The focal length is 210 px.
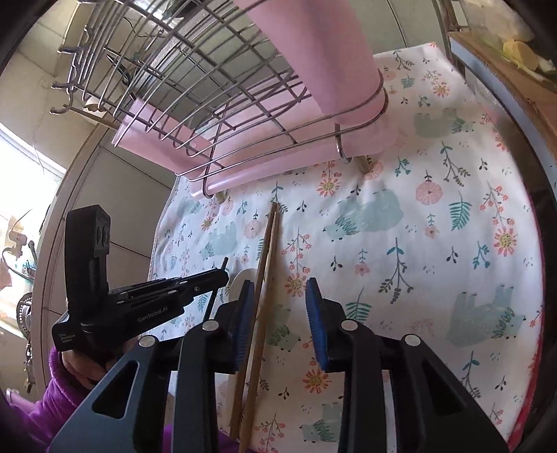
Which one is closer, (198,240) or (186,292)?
(186,292)

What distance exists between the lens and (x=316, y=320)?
0.088 meters

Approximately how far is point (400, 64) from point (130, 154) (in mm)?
1045

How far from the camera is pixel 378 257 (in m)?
0.144

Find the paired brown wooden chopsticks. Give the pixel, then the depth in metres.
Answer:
(265, 265), 0.195 metres

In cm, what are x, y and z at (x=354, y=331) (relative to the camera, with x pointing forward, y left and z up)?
(7.3, -2.9, -3.9)

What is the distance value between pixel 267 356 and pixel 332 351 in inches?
4.62

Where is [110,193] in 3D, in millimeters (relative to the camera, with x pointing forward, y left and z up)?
(696, 725, 158)

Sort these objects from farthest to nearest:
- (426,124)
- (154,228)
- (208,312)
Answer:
(154,228) → (208,312) → (426,124)

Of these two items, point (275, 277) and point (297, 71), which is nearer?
point (297, 71)

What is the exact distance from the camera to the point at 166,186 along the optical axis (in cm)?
94.2

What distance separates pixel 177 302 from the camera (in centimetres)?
13.9

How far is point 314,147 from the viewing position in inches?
6.70

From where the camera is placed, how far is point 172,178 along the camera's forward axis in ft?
3.194

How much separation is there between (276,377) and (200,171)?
246 millimetres

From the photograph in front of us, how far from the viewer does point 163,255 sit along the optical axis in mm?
321

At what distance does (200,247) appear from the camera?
26.9 centimetres

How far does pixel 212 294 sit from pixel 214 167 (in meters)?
0.148

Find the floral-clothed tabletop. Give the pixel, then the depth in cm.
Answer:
(435, 244), 12.1 cm
